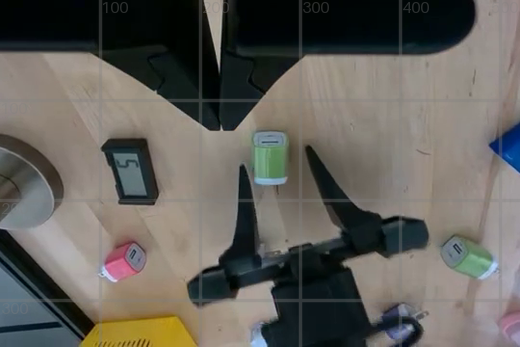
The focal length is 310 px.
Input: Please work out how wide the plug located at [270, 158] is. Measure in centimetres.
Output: 3
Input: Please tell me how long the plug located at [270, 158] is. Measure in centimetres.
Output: 4
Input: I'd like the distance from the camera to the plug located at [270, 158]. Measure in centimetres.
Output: 24
